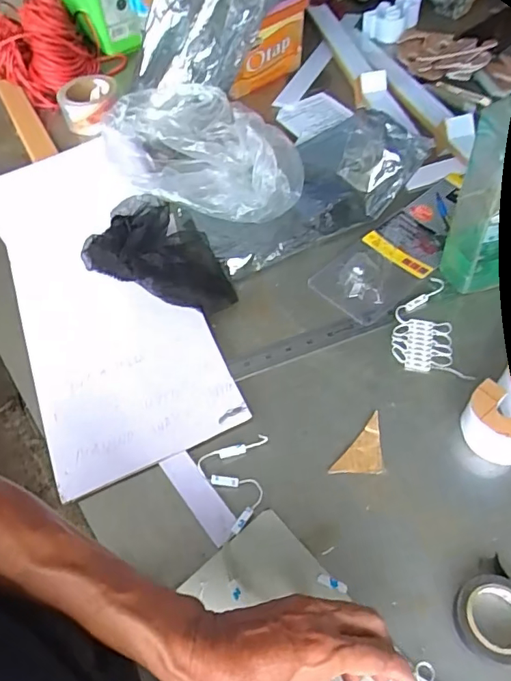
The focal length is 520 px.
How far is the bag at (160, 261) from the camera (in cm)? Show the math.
Endpoints: (88, 238), (237, 300)
True size ≈ 20.5 cm
Size in the image = √((237 - 88)² + (300 - 238)²) = 161 px
Distance from the camera = focal length × true size / size in the image = 520 × 20.5 / 161 = 66.2 cm
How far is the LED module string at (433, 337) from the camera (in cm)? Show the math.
Endpoints: (433, 277), (467, 380)
True size ≈ 12.3 cm
Size in the image = √((467 - 433)² + (380 - 277)²) = 108 px
Distance from the camera = focal length × true size / size in the image = 520 × 12.3 / 108 = 59.2 cm
